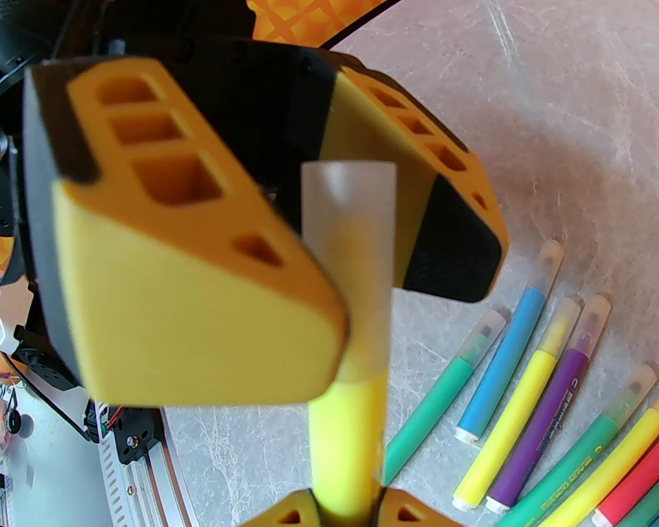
Can you tell how far the yellow pen at (343,445) is from the camera?
The camera is 6.8 centimeters from the yellow pen at (343,445).
Compare the depth of point (593,269) and the cap at (346,231). Which is farther?
point (593,269)
From where this photo was taken, how far away is point (91,424)?
Around 41.2 centimeters.
Does point (430,473) lie beyond 50 centimeters of the camera? Return a boolean.
false
From the camera, how far is point (521,323)?
23.7 centimeters or so.
